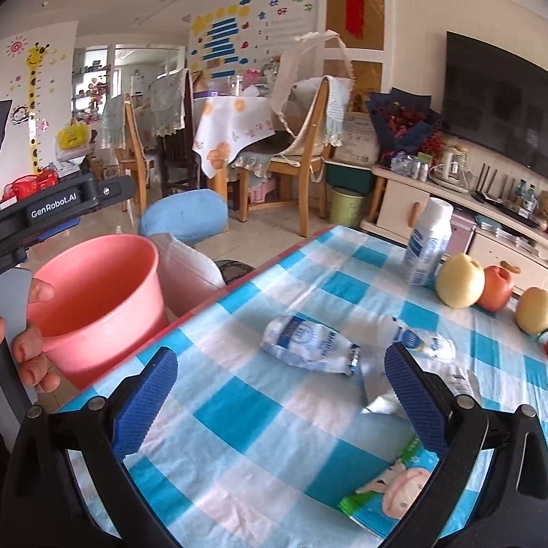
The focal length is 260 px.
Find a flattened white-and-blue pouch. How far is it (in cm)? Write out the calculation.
Location: (309, 341)
Opposite edges: (264, 332), (358, 357)
Span in pixels = √((358 - 264)² + (357 - 332)²) = 97 px
Real span ≈ 9.4 cm
Distance = focal length · real span / span in pixels = 260 · 9.4 / 97 = 25.2 cm
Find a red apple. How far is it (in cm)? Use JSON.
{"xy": [495, 288], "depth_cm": 29.5}
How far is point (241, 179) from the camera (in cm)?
146.3
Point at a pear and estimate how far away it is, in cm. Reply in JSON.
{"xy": [459, 280], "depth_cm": 30.0}
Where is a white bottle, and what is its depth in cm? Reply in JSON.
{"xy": [427, 244], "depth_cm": 32.5}
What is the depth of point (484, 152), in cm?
104.0
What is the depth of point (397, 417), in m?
0.192
